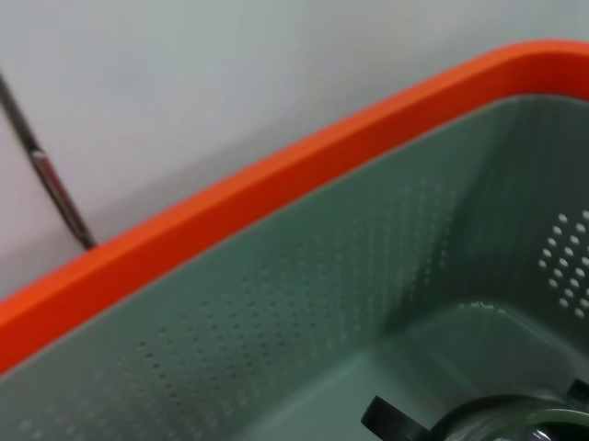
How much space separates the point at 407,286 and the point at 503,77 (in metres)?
0.135

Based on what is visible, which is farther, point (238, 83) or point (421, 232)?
point (421, 232)

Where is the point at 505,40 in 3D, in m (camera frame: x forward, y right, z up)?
(0.318, 0.121, 0.103)

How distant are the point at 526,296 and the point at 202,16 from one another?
0.828ft

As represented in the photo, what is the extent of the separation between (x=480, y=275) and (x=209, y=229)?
19.9cm

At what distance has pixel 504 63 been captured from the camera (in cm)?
25.2

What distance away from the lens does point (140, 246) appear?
203mm

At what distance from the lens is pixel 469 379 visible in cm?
34.5

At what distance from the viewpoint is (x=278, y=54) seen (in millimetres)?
235

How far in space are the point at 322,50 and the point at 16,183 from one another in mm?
136

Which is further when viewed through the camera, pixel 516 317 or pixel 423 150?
pixel 516 317

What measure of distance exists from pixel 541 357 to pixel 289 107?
0.224 meters

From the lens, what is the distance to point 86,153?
0.214 m

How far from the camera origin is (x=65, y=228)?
229mm

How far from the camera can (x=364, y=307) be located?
1.076 feet

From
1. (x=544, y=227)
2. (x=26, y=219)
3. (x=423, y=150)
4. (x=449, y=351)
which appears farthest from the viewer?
(x=449, y=351)

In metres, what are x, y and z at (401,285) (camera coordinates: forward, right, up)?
(0.333, 0.067, -0.036)

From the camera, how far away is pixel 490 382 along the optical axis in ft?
1.122

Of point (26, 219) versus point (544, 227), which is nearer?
point (26, 219)

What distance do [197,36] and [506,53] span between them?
14.0 cm

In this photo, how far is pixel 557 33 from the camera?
34.3cm

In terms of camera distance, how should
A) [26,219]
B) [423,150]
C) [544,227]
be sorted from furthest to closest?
[544,227] → [423,150] → [26,219]

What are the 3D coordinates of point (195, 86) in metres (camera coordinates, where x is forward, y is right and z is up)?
(0.222, -0.037, 0.054)
